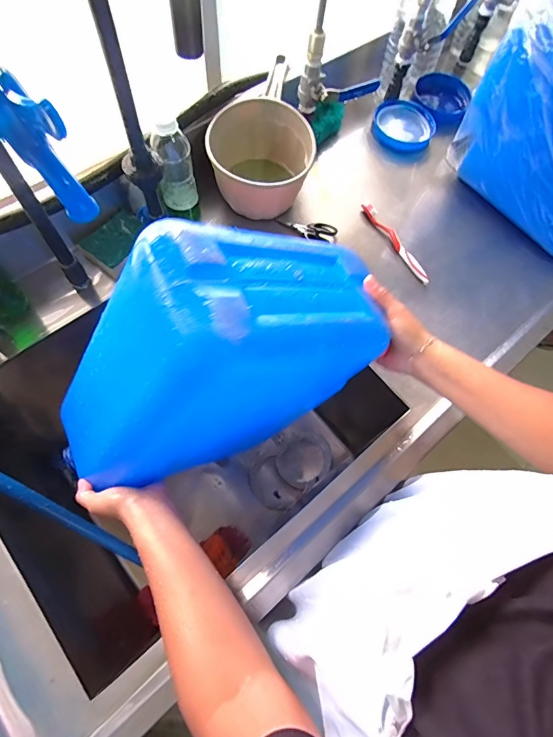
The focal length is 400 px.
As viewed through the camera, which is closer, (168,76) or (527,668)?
(527,668)

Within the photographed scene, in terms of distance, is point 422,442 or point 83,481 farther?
point 422,442

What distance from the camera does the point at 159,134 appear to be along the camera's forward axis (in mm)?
548

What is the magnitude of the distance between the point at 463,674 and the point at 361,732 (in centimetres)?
7.1

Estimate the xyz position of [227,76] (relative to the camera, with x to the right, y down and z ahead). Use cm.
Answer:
(-8.7, -51.5, 69.7)

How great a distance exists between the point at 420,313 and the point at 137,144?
48.1cm

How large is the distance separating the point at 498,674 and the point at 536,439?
29.7cm

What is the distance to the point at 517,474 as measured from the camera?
12.74 inches

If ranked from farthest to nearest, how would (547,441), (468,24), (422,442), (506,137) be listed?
(468,24) → (506,137) → (422,442) → (547,441)

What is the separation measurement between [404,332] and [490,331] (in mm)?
259

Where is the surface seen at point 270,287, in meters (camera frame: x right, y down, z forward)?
(-0.005, -0.078, 0.380)

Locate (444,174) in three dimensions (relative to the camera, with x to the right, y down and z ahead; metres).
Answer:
(0.325, -0.375, 0.765)

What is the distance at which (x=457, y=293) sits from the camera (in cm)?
66.9

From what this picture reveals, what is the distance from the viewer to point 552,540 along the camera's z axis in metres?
0.230

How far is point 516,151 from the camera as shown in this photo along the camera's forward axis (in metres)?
0.625

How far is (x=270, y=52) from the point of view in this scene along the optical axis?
2.216 ft

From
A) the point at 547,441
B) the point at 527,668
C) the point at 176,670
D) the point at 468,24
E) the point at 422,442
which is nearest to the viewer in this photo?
the point at 527,668

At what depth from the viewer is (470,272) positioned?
0.683 meters

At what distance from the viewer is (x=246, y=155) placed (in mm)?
715

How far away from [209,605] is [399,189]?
747mm

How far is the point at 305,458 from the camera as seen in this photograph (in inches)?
36.06

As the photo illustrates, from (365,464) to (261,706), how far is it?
0.343 metres

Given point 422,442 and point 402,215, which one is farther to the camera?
point 402,215
